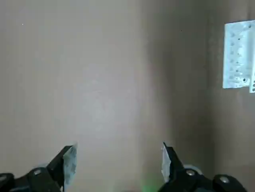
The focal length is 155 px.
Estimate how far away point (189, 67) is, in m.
0.55
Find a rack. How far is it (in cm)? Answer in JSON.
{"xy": [238, 54], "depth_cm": 52.5}
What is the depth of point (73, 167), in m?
0.15
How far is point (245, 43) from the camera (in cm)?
51.2
